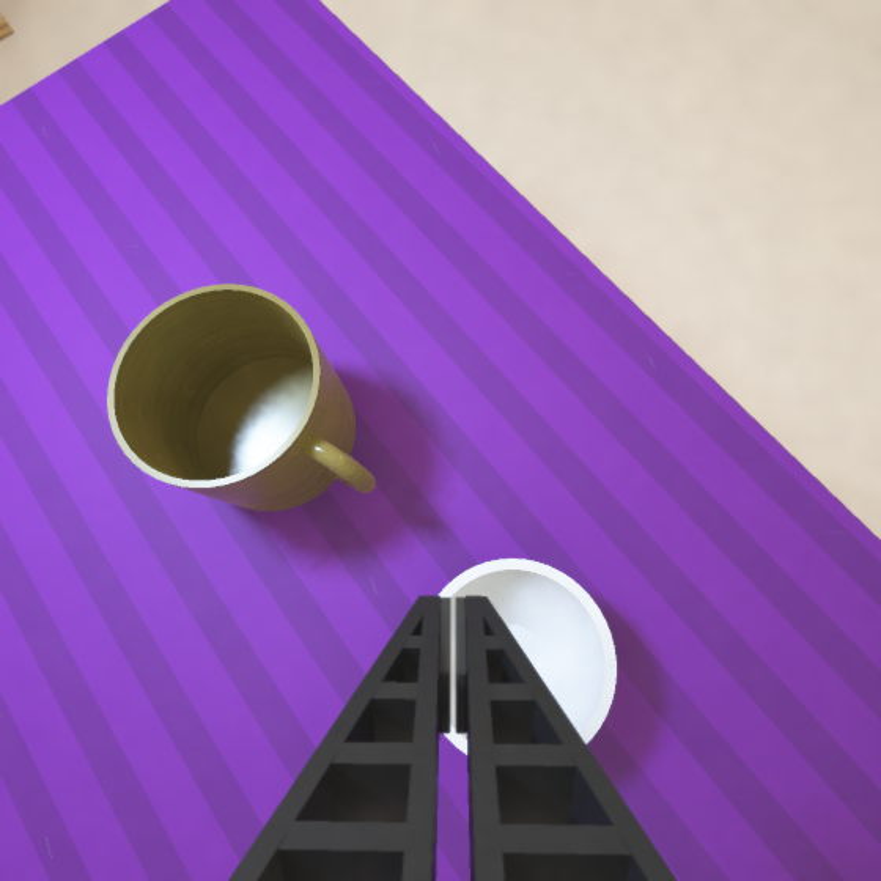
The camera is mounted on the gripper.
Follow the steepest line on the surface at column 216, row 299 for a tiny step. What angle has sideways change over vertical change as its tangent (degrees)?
1°
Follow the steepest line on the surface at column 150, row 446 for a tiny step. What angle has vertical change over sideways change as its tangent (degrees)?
90°
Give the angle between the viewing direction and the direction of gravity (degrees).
16°
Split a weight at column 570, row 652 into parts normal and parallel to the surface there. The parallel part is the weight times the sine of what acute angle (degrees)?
50°
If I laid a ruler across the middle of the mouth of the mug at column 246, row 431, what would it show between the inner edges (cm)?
9.1 cm
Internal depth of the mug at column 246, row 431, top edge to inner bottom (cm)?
7.4 cm
